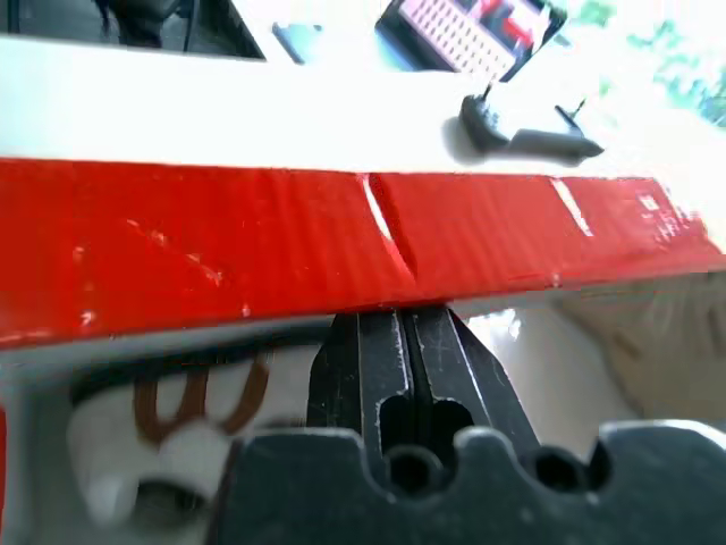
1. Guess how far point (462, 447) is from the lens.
about 6.2 cm
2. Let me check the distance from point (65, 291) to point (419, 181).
about 6.7 cm
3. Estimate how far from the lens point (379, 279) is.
about 7.9 cm
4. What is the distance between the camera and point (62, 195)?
about 6.8 cm
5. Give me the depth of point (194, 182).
about 7.5 cm
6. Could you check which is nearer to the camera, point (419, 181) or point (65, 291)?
point (65, 291)
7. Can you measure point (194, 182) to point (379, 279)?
about 3.6 cm
